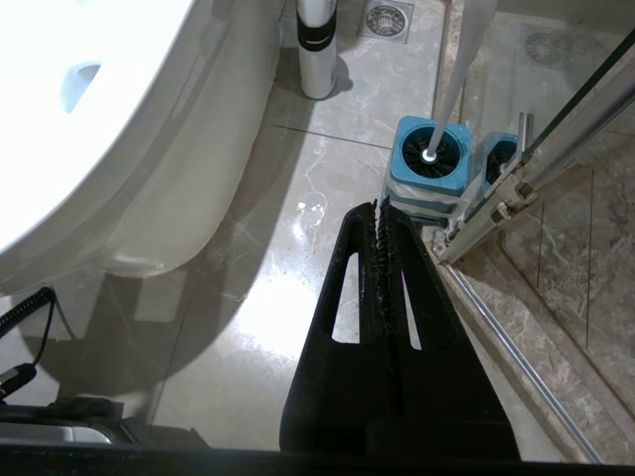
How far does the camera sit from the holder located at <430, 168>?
56.7 cm

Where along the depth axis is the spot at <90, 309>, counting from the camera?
67.9 cm

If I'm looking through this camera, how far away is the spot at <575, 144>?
30.0 cm

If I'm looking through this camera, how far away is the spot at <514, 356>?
60.8 cm

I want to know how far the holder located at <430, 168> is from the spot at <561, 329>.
33.2 cm

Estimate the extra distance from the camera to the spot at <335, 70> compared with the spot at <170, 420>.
18.5 cm

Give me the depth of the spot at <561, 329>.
64.0 cm

